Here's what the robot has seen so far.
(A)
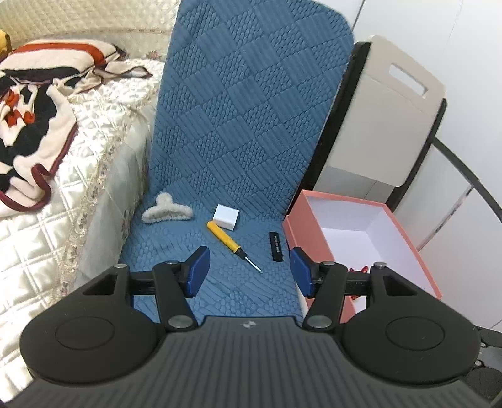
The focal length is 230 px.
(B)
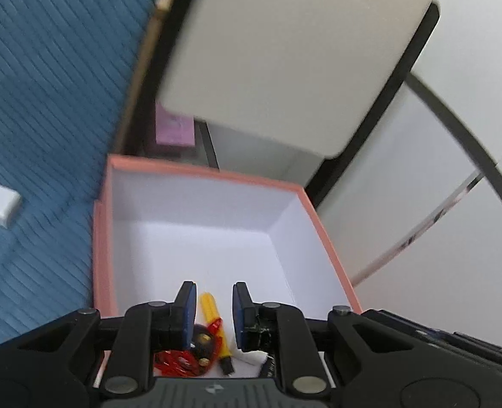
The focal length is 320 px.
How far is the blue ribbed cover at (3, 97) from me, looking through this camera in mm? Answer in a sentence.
It's roughly 287 mm from the lens.
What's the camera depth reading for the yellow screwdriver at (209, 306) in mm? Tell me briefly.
Approximately 404 mm.
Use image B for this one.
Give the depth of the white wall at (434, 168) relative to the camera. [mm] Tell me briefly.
About 430 mm from the camera.
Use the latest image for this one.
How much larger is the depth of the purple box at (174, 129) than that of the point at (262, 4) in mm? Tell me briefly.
Estimated 796 mm.
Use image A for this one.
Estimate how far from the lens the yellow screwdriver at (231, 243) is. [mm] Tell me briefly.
About 492 mm.
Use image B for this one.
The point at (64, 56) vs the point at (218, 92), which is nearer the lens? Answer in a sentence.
The nearer one is the point at (64, 56).
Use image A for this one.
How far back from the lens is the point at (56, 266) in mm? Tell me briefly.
204 mm or so.
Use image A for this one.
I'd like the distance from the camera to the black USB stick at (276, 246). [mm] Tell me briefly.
Roughly 533 mm from the viewpoint.
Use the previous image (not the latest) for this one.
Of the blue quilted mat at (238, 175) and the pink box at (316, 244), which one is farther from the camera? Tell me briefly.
The blue quilted mat.
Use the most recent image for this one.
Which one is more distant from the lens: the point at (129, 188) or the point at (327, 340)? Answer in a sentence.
My answer is the point at (129, 188).
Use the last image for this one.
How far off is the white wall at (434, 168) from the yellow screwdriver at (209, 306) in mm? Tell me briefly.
Just about 383 mm.
